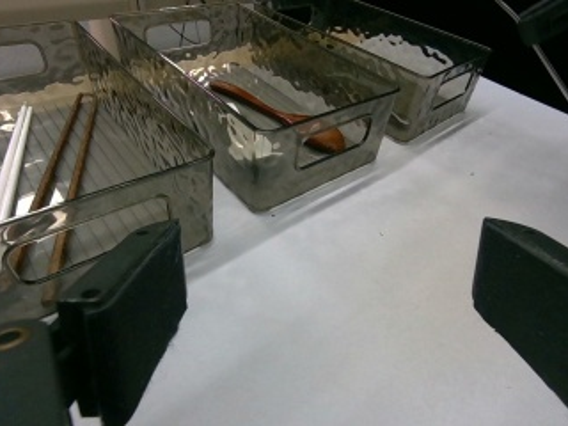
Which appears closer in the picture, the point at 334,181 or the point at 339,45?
the point at 334,181

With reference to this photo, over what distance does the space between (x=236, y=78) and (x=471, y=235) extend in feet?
1.08

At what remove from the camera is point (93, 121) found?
378 mm

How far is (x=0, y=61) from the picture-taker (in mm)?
359

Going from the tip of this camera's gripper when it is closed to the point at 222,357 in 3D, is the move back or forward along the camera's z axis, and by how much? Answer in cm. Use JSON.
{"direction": "forward", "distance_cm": 10.9}

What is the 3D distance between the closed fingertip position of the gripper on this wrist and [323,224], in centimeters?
19.8

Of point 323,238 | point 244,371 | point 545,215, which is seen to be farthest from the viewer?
point 545,215

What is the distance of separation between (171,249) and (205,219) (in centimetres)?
17.8

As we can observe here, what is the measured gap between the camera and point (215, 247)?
0.28 m

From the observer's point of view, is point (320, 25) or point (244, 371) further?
point (320, 25)

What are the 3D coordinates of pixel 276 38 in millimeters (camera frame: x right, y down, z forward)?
(-8, -198, 437)

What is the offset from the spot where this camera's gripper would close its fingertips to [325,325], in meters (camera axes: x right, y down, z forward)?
(0.012, 0.064, 0.130)

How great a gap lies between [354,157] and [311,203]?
0.06 meters

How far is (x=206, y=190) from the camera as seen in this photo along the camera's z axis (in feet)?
0.82

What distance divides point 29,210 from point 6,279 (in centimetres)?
10.7

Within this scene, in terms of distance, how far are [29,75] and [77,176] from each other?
0.14m

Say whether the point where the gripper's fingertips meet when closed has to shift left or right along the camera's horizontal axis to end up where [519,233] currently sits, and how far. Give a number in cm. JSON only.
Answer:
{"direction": "right", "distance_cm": 3.8}

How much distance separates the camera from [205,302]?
24.8 cm

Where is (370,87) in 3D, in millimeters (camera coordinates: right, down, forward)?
(81, -117, 356)

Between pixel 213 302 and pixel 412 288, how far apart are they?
0.14 meters

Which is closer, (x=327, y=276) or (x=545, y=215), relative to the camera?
(x=327, y=276)

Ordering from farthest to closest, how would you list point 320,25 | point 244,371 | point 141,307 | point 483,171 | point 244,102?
point 320,25 > point 244,102 > point 483,171 > point 244,371 > point 141,307

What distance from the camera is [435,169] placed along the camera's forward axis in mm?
383

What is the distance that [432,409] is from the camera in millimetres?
211

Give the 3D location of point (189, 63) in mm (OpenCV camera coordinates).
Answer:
(-115, -182, 473)

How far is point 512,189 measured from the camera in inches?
14.65

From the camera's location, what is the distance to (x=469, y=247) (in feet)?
1.00
